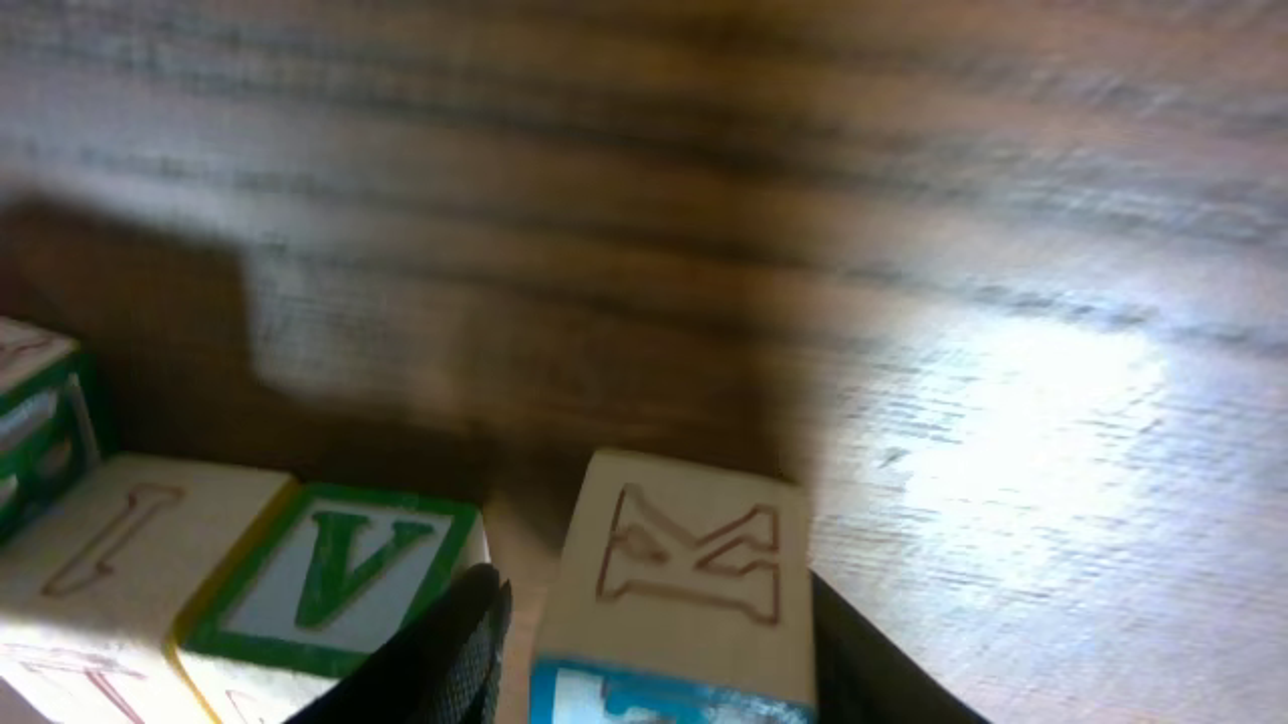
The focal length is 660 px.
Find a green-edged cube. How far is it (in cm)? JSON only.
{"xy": [359, 554], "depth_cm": 9.1}
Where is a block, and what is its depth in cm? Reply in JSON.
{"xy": [677, 622], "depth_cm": 6.9}
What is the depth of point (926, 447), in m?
0.083
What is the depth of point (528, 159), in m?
0.070
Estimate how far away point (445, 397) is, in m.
0.090
